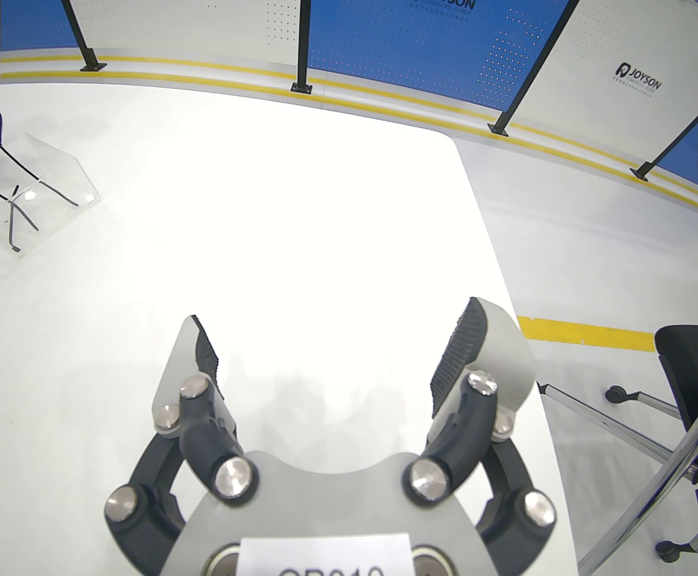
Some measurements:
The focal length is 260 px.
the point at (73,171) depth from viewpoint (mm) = 260
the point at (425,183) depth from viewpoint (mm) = 331
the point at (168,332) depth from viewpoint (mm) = 188
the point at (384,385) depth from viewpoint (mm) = 191
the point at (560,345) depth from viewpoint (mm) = 1169
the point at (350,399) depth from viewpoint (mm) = 183
